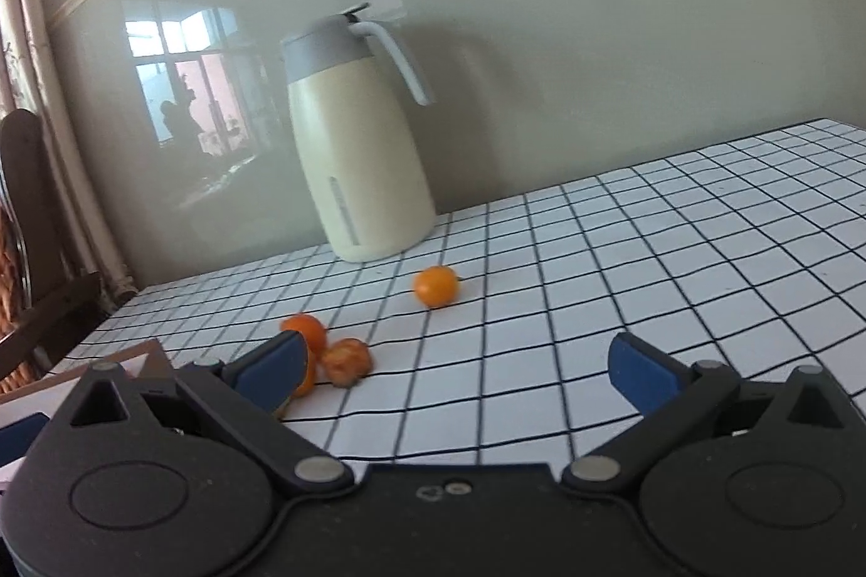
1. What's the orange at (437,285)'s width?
Approximately 0.037 m.
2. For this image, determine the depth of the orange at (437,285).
Looks like 0.369 m.
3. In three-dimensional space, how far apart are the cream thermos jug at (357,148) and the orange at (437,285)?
I get 0.188 m.
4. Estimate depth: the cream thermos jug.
The cream thermos jug sits about 0.475 m away.
